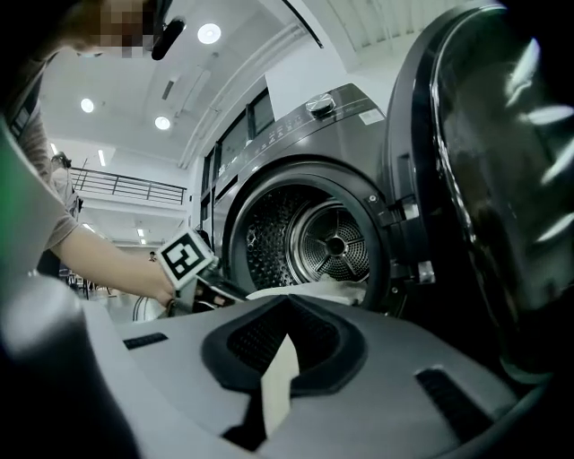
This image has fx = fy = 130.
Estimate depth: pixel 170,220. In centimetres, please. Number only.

377.4

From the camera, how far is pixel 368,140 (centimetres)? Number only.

18.6

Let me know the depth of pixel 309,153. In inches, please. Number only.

9.6

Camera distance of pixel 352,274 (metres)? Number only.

0.606

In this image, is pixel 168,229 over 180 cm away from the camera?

yes

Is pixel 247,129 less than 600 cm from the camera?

yes

